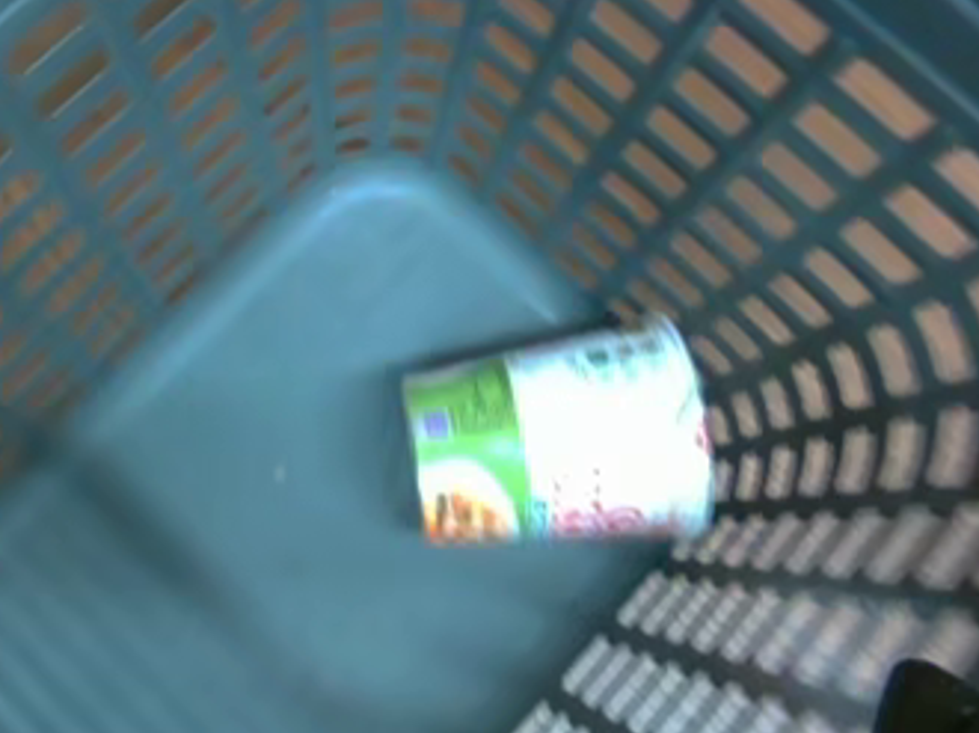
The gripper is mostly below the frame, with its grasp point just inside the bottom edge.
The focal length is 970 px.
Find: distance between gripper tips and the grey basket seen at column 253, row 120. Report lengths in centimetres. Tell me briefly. 29.0cm from the fingertips.
